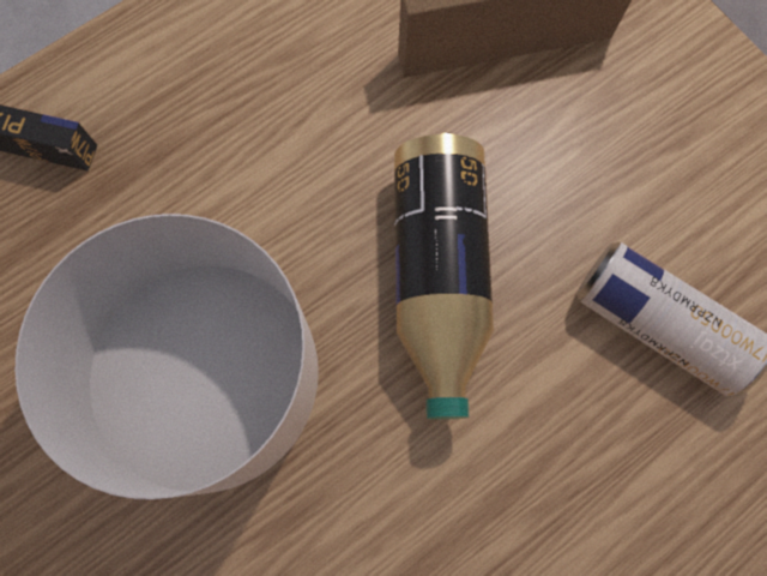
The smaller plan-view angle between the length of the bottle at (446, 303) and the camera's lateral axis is 89°.
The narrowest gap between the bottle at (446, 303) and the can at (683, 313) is 67 mm.
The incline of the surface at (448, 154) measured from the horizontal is 6°.
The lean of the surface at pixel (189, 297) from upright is 90°.
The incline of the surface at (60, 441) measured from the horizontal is 90°.
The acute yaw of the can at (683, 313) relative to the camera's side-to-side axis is 35°.
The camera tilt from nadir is 15°.
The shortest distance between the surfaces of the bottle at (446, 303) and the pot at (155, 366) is 61 mm.
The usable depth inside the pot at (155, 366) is 110 mm.
